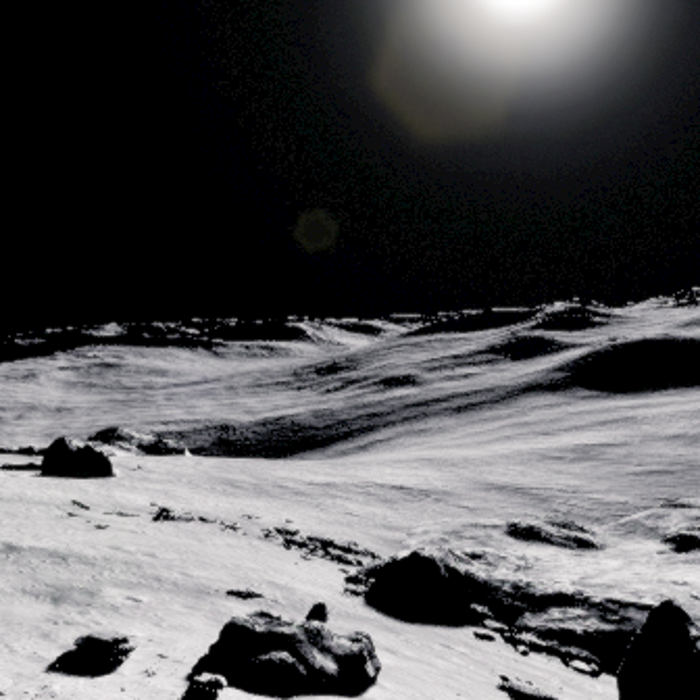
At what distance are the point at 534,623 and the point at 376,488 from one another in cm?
3307

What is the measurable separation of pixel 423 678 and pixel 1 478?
35.7 meters

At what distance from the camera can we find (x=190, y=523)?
34108mm

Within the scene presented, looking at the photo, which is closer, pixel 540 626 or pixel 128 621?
pixel 128 621

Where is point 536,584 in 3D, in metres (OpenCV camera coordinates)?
(6.55, 8.64, 26.42)

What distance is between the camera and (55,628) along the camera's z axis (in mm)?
14828

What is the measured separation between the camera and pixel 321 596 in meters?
22.3

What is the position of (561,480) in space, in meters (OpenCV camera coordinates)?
(18.03, 11.58, 63.29)

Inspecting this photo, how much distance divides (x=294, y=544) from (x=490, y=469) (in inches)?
1548

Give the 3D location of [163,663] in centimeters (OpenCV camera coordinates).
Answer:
(-347, 572, 1216)

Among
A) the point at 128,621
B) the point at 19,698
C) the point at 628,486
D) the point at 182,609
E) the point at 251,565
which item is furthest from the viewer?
the point at 628,486

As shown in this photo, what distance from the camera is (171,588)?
1971cm

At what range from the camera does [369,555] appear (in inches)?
1364

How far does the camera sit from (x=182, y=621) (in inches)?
626

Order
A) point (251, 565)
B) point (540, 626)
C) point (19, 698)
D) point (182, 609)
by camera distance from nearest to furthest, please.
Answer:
point (19, 698), point (182, 609), point (540, 626), point (251, 565)

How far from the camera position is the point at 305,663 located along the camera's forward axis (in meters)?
11.9

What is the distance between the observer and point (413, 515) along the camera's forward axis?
47.2 meters

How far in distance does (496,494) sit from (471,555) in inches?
965

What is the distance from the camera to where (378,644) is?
1700 centimetres

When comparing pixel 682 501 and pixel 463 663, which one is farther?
pixel 682 501

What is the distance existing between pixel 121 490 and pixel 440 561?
25548 mm

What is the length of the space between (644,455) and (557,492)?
65.5 feet

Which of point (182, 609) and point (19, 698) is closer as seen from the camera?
point (19, 698)
